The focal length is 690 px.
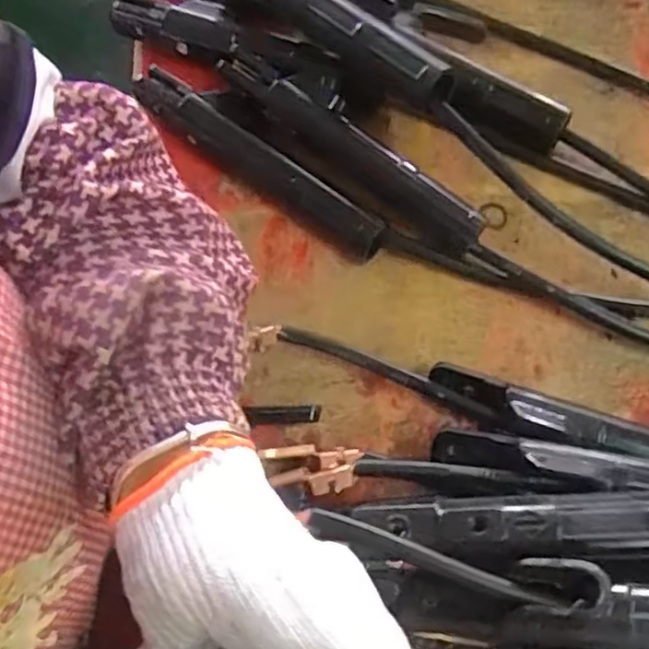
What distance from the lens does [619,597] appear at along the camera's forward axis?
286 millimetres

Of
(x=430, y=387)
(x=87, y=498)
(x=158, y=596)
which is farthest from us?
(x=430, y=387)

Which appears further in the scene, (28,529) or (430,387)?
(430,387)

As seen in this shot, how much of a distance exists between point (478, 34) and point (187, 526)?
39.8cm

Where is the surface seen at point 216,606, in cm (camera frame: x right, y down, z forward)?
(-3.2, 8.4, 20.4)

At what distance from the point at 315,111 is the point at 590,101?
18.4 centimetres

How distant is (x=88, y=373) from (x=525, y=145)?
0.311 metres

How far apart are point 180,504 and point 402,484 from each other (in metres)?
0.151

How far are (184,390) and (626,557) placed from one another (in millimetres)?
201

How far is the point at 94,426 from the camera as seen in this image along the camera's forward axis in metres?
0.253

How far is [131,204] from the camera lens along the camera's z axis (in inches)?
11.73

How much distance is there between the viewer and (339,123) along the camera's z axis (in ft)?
1.379

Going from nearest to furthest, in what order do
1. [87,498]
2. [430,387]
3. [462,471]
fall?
1. [87,498]
2. [462,471]
3. [430,387]

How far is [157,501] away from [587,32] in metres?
0.428

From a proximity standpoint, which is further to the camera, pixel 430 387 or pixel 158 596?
pixel 430 387

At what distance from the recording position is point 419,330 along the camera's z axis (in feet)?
1.331

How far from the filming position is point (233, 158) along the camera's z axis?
0.441m

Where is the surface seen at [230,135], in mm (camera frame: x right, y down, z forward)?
(-59, -120, 435)

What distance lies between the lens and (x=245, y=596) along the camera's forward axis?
0.650ft

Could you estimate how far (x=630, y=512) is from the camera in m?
0.301

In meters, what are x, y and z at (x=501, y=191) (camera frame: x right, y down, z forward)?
(0.113, -0.085, 0.439)

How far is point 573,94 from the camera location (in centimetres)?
45.7

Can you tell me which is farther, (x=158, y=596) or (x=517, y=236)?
(x=517, y=236)
